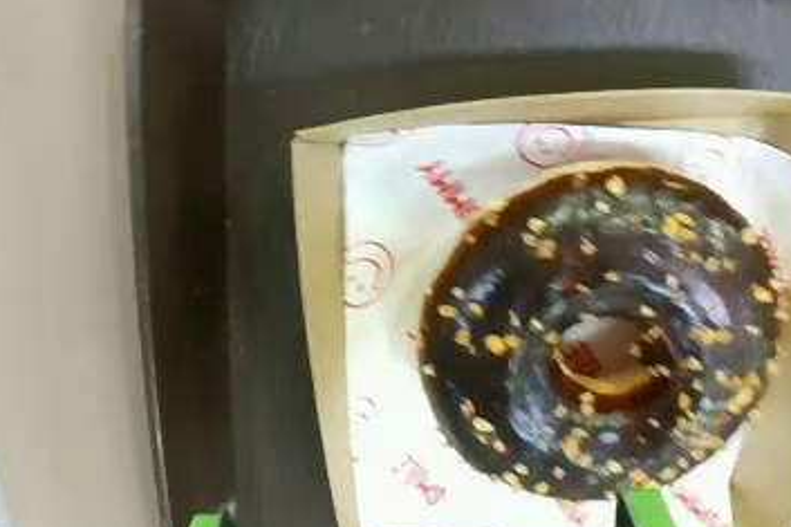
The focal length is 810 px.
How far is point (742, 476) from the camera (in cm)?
23.4
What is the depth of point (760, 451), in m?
0.227
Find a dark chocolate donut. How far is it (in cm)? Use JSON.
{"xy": [635, 245], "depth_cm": 18.0}
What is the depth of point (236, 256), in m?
0.220
